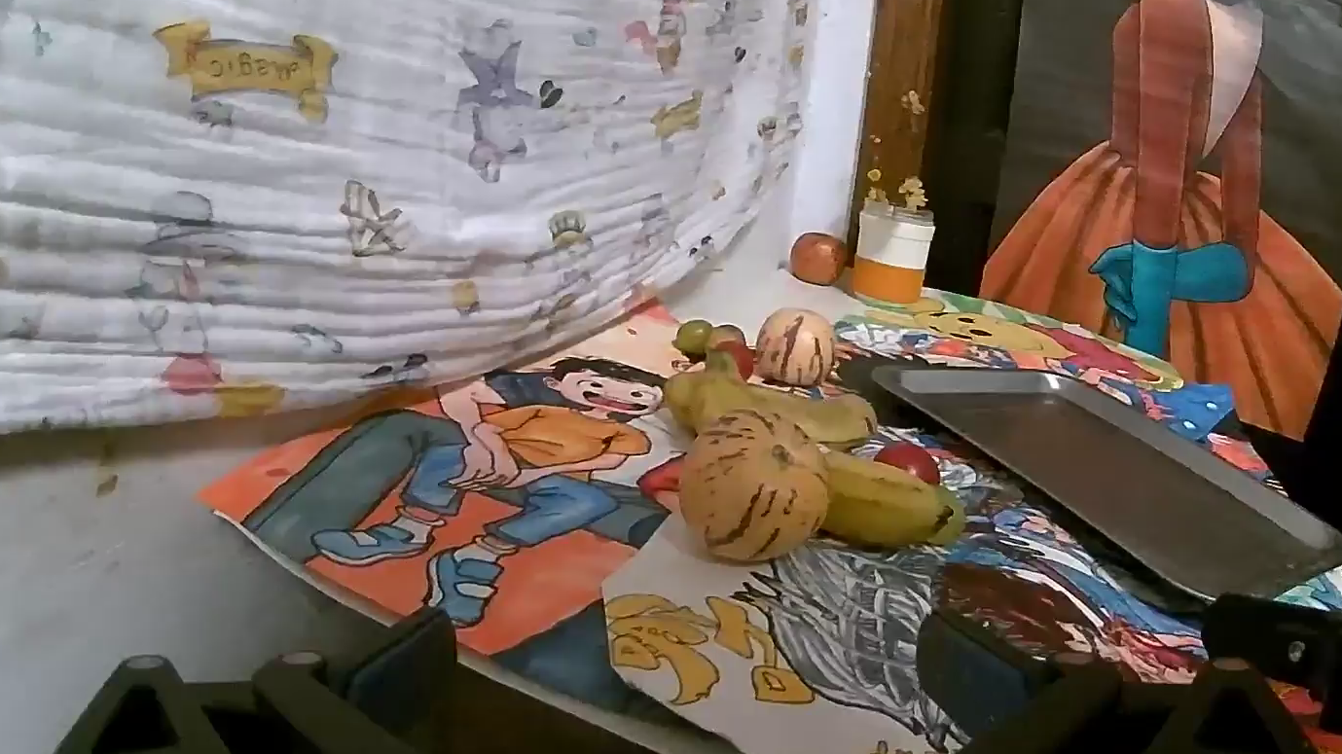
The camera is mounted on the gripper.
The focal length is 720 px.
**If I poke the jar on its right side, will it slide toward the centre of the photo?**
yes

**If a depth map placed the jar at the distance where the round fruit at pixel (752, 479) really is, would the mapped distance for the jar be too high or too low?**
too low

**A robot reported the jar as the less distant object compared with the round fruit at pixel (752, 479). Was that report accurate?**
no

**If you pan a magnifier upward starting at the photo's bottom edge, which of the jar or the round fruit at pixel (752, 479) does it pass over first?**
the round fruit

